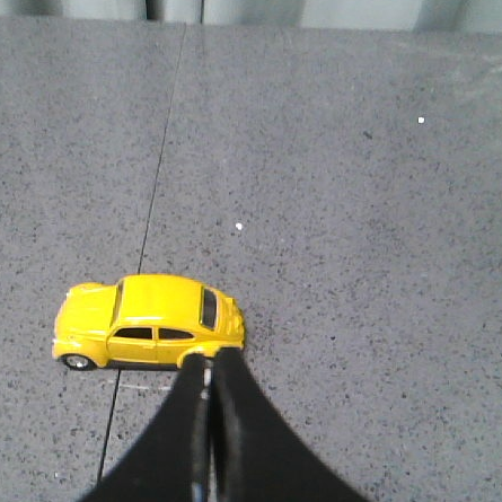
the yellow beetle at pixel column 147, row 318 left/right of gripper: left
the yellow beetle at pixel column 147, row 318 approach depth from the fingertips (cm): 15.6
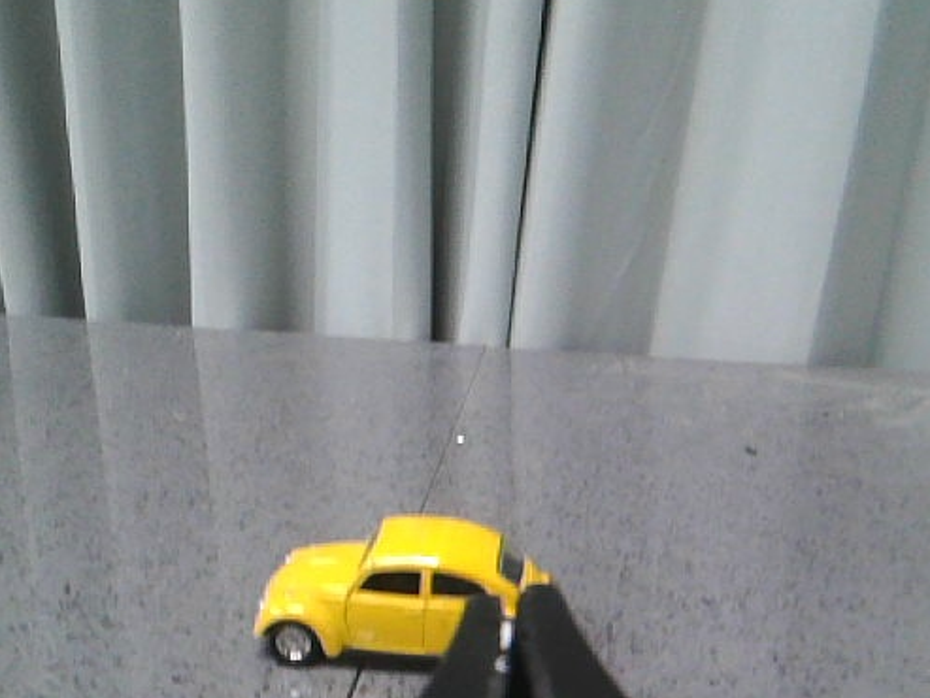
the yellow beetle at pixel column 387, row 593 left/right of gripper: left
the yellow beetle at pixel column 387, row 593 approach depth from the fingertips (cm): 16.6
